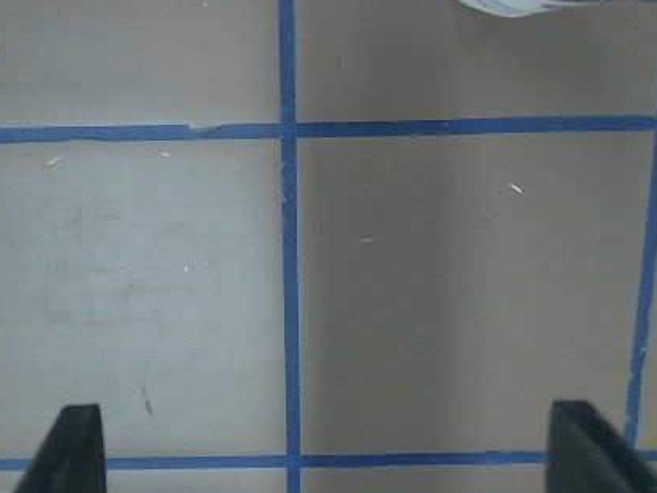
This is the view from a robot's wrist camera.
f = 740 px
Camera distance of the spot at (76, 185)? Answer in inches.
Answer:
Roughly 18.5 inches.
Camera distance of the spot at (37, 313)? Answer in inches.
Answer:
Roughly 19.3 inches.
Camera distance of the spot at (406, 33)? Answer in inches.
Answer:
Roughly 18.1 inches.
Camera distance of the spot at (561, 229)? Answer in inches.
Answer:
Roughly 19.7 inches.
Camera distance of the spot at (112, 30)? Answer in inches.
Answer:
Roughly 17.6 inches.
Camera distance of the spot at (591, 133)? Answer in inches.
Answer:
Roughly 19.1 inches.
